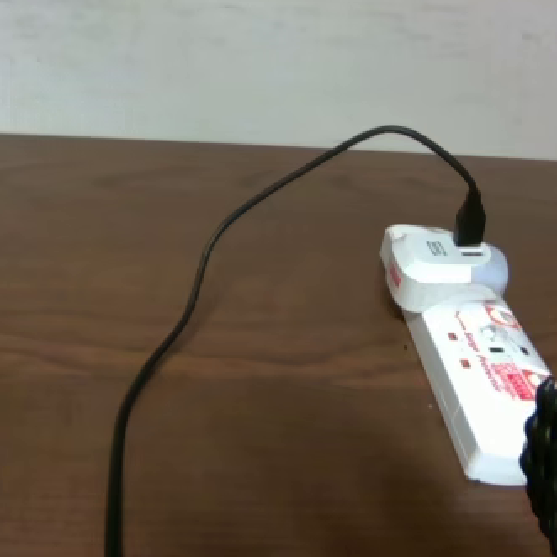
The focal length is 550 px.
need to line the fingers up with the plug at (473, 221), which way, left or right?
right
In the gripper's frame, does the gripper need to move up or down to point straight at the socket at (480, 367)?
down
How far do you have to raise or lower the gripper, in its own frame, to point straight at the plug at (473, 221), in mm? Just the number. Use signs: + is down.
48
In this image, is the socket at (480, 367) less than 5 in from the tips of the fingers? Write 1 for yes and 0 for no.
0
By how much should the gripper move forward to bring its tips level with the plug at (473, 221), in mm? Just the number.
240
